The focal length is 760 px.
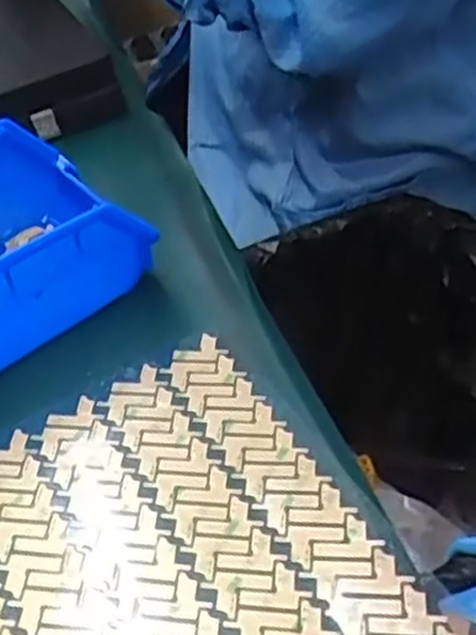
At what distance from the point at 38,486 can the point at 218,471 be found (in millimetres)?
79

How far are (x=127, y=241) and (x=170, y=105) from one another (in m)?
0.559

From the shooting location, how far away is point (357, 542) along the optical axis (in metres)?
0.304

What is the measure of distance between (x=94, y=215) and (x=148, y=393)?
87mm

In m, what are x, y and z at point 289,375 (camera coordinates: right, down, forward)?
(0.023, 0.026, 0.356)

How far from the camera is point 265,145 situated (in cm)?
69.1

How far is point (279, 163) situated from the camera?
0.685 metres

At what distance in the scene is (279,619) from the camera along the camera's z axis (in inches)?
11.44

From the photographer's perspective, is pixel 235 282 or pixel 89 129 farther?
pixel 89 129

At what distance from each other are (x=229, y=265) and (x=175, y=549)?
160 mm

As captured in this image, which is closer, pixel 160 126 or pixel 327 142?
pixel 160 126

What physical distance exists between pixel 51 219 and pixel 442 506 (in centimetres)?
49.7

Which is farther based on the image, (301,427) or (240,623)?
(301,427)

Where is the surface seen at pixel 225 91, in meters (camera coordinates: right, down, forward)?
(-0.011, -0.210, 0.694)

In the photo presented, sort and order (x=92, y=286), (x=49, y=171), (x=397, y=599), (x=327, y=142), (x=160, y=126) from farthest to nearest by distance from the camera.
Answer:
(x=327, y=142), (x=160, y=126), (x=49, y=171), (x=92, y=286), (x=397, y=599)

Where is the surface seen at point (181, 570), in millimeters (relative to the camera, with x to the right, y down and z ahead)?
(-22, 98, 306)

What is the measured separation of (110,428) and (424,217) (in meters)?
0.384

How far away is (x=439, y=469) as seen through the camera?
73.6 cm

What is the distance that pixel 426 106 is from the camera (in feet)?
1.966

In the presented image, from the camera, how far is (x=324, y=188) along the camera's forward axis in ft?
2.162

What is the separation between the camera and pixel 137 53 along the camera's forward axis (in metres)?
1.247

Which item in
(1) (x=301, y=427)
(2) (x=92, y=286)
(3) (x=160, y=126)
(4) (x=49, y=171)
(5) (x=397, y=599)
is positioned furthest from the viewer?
(3) (x=160, y=126)

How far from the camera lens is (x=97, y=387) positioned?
371 mm
